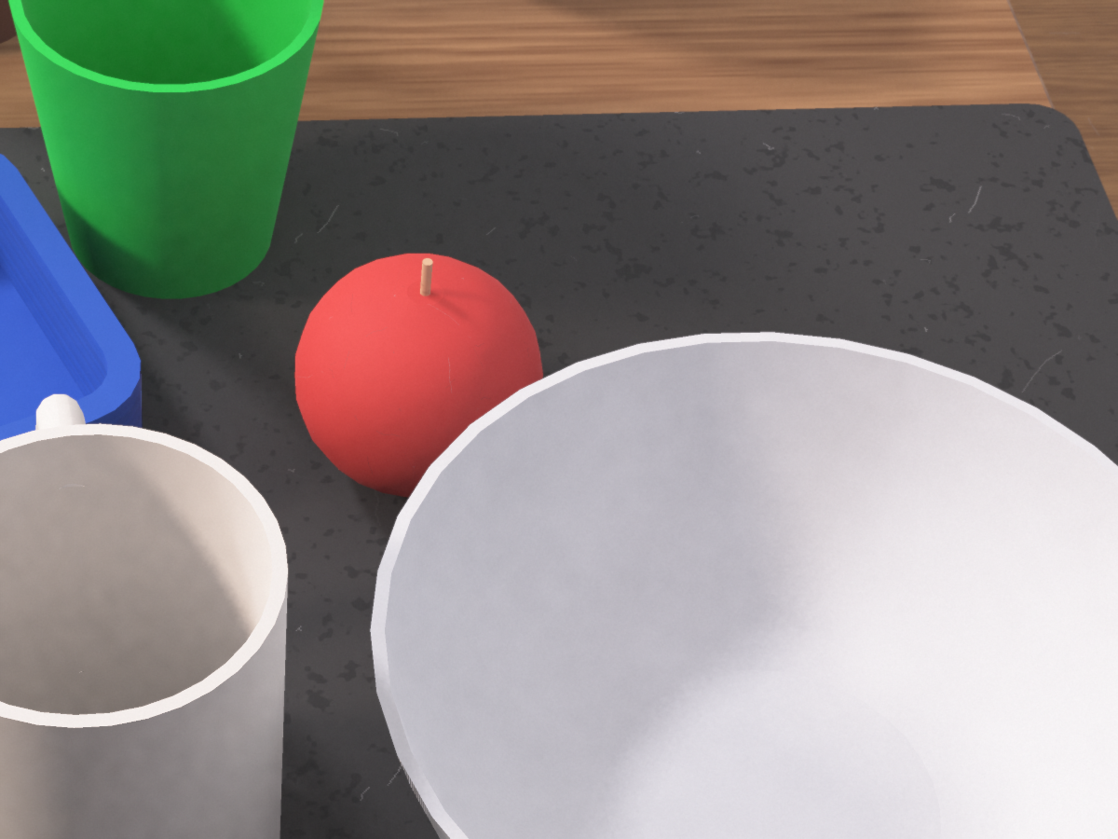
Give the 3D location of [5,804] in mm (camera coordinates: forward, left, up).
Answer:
(522, 108, -75)

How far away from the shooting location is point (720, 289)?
2.440 feet

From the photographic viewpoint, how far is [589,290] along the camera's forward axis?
2.423ft

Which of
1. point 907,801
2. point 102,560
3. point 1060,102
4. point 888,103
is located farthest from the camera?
point 1060,102

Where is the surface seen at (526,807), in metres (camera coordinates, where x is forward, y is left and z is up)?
(0.602, 0.007, -0.087)

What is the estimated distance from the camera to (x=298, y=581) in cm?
65.7

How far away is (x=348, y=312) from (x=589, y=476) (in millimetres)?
71

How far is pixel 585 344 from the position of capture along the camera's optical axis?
2.374 feet

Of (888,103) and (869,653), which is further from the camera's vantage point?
(888,103)

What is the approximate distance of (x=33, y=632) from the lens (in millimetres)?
591

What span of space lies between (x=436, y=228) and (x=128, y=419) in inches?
5.09

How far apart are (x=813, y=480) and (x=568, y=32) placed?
21.9cm

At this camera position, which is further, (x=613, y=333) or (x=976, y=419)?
(x=613, y=333)

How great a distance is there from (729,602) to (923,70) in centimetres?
23.7

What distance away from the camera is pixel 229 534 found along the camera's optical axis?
55.9cm

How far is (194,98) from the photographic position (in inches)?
25.92

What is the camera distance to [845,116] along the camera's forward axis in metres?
0.801
